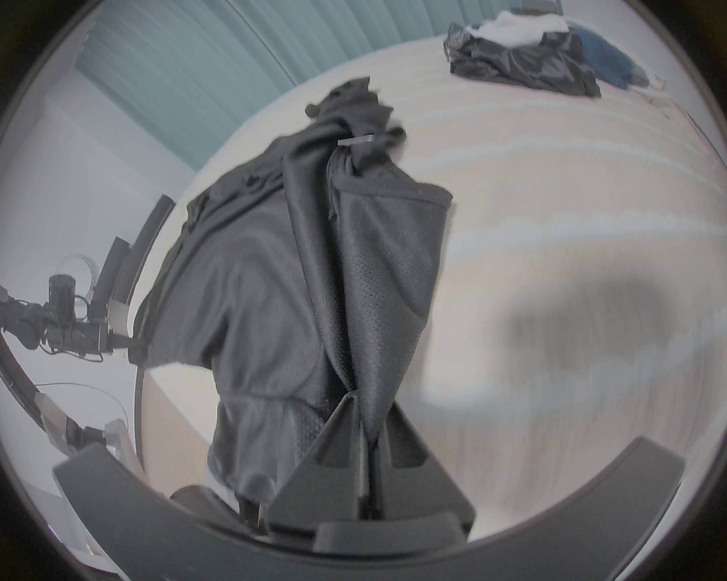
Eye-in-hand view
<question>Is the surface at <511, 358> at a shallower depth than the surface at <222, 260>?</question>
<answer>Yes</answer>
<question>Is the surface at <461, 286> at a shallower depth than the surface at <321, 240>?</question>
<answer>Yes</answer>
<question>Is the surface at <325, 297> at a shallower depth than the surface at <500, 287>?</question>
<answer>No</answer>
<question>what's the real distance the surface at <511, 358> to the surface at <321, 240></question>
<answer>~0.110 m</answer>
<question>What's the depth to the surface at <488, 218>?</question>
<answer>~0.089 m</answer>
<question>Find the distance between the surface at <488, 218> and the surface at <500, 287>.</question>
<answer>~0.039 m</answer>
